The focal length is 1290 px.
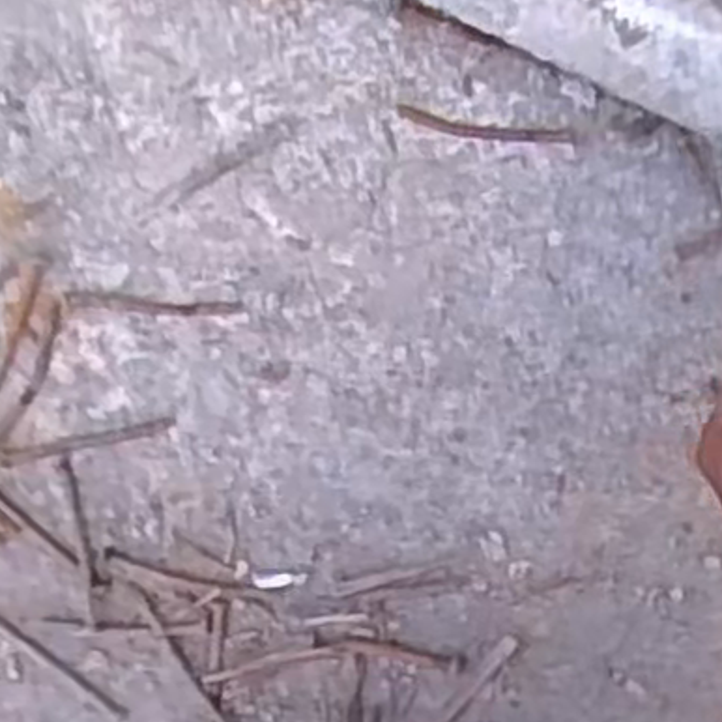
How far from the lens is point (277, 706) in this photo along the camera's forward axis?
0.530 metres

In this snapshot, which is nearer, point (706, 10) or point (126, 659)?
point (706, 10)

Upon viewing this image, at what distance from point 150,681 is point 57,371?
0.137 meters

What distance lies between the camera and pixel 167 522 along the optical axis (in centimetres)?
53.6

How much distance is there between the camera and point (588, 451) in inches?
20.63

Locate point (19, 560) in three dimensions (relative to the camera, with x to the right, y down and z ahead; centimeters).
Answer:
(-14.5, 8.5, 54.1)

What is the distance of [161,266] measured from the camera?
542 mm

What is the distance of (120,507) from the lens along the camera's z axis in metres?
0.538

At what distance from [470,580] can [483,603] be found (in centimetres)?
1.1

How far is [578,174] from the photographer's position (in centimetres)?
52.8

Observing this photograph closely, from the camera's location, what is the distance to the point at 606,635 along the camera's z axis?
52.3cm

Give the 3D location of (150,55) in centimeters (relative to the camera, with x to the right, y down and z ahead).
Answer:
(-8.7, -12.5, 54.6)

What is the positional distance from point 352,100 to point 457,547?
0.616 feet

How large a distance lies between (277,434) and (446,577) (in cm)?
9.1

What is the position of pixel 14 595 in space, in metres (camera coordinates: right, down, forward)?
(-0.148, 0.100, 0.541)

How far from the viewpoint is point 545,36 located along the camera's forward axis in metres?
0.435

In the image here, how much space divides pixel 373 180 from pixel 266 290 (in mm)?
63

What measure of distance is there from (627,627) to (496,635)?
0.053 metres

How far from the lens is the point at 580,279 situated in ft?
1.731

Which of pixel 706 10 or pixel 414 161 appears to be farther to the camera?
pixel 414 161

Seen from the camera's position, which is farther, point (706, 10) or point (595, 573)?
point (595, 573)
